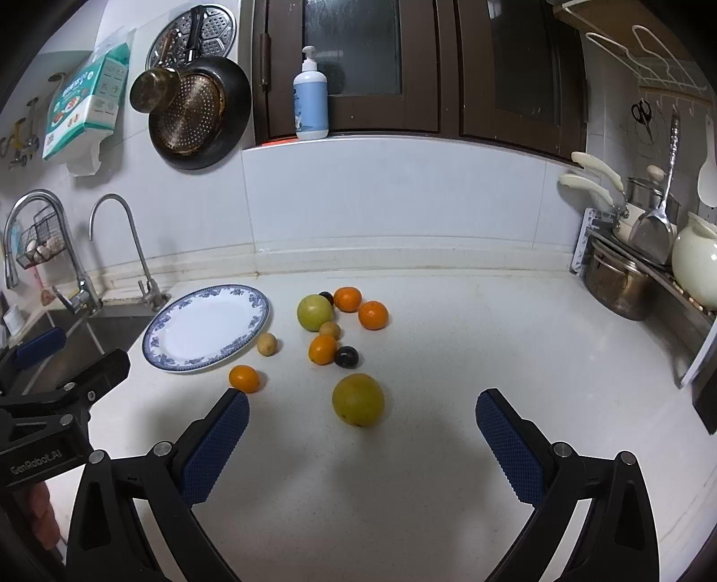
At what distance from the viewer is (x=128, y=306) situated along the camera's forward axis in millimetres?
473

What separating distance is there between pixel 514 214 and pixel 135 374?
721 mm

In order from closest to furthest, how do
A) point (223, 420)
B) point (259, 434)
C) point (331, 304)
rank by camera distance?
point (223, 420) < point (259, 434) < point (331, 304)

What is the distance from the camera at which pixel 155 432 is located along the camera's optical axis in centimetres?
22.0

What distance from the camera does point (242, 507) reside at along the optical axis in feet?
0.57

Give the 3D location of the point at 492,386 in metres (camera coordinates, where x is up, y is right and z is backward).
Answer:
(-0.090, 0.150, -0.284)

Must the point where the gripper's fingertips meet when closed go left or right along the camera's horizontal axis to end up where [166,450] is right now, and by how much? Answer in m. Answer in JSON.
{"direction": "left", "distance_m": 0.062}

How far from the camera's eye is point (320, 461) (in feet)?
0.72

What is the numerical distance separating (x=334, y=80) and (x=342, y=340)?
0.49m

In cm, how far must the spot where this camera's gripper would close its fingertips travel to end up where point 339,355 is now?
18.4

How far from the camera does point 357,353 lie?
1.023 feet

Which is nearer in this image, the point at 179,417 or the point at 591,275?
the point at 179,417

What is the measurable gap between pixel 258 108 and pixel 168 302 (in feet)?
1.39

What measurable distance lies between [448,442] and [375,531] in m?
0.11

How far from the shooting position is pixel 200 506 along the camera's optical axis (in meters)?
0.17

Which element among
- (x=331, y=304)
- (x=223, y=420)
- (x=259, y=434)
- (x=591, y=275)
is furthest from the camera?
(x=591, y=275)

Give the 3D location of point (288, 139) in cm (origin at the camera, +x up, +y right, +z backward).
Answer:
(31.8, -13.9, -43.8)

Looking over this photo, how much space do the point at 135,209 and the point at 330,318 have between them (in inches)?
20.85

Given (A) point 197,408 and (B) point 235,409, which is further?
(A) point 197,408

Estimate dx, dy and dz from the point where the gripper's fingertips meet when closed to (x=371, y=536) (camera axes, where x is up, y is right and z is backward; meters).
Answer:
(-0.139, 0.006, -0.030)

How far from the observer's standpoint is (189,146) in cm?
35.3

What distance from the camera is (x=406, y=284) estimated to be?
1.571 feet

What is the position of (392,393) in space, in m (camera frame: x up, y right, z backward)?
(-0.091, 0.032, -0.285)

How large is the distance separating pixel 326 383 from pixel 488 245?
0.42 meters

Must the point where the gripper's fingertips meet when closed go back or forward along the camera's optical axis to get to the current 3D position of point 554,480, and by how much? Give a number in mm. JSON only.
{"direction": "back", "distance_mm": 78}

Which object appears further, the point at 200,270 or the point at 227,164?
the point at 200,270

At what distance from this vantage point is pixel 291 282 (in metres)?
0.50
